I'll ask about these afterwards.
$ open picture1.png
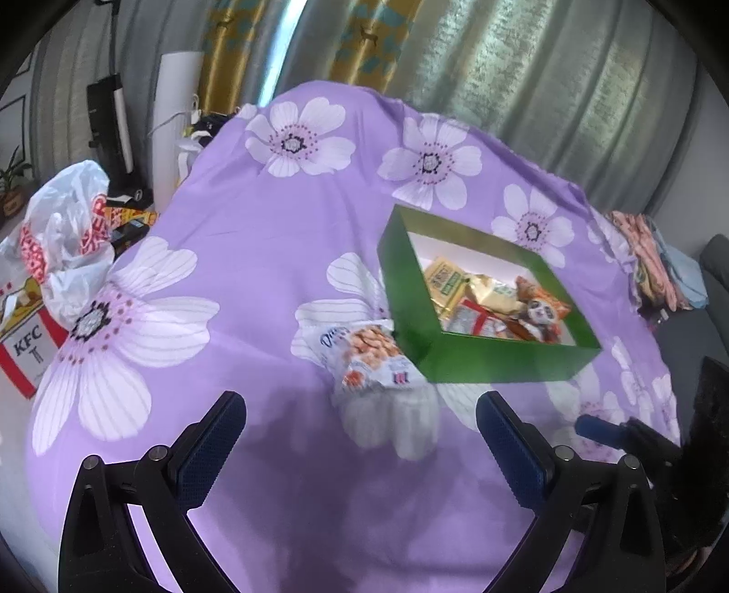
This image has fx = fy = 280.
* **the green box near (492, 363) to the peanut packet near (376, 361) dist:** 11.6 cm
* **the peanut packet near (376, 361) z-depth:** 19.0 cm
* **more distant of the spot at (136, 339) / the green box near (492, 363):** the green box near (492, 363)
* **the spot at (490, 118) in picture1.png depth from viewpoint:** 76.7 cm
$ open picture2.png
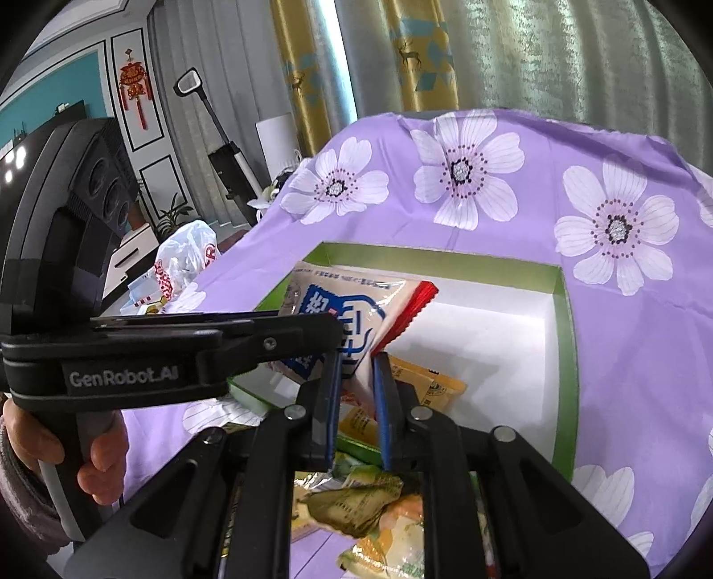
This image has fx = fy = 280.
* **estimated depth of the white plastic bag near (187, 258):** 71.9 cm
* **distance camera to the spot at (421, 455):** 6.2 cm
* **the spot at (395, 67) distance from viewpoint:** 74.2 cm
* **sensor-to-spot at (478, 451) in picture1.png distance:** 20.4 cm
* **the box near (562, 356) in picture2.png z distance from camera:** 16.3 cm
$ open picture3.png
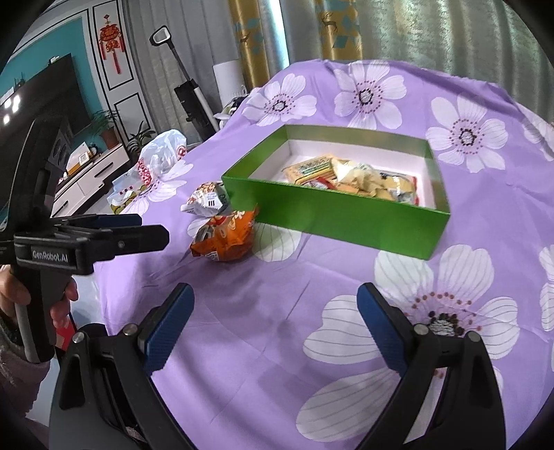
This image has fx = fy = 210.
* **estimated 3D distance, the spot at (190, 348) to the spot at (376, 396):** 17.2 cm
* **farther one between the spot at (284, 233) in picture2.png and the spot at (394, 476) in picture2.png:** the spot at (284, 233) in picture2.png
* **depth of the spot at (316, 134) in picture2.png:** 105.4 cm
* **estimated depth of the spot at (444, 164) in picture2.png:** 43.4 cm
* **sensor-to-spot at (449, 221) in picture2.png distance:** 48.3 cm
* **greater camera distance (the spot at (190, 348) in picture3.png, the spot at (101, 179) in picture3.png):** the spot at (101, 179) in picture3.png
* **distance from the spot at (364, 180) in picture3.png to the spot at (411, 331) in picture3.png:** 23.0 cm
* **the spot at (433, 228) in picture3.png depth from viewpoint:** 17.0 cm
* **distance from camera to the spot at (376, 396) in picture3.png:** 11.4 cm
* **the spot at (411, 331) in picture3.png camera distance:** 6.7 cm
